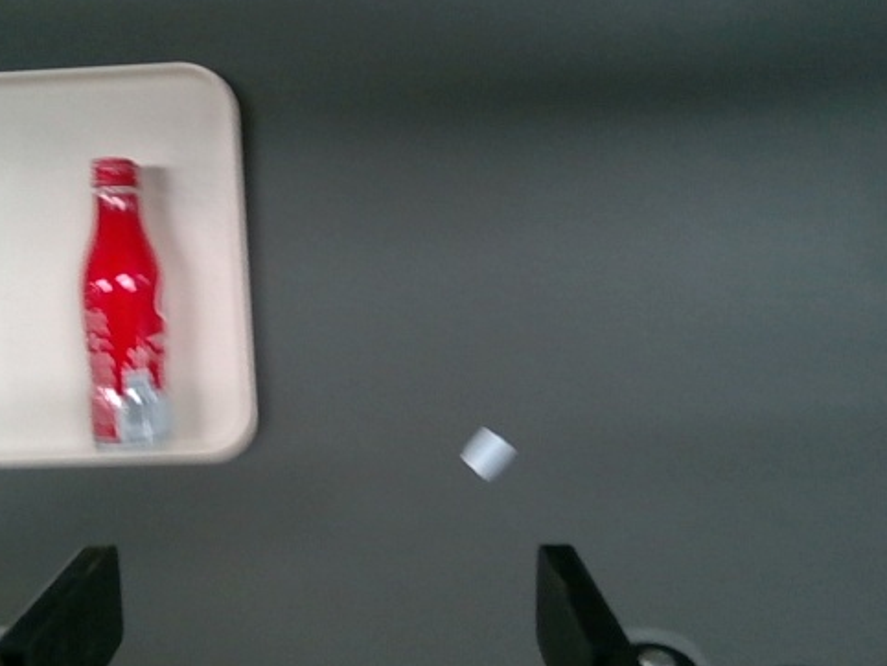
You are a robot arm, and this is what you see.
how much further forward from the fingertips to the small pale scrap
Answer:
0.341 m
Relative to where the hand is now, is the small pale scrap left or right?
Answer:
Right
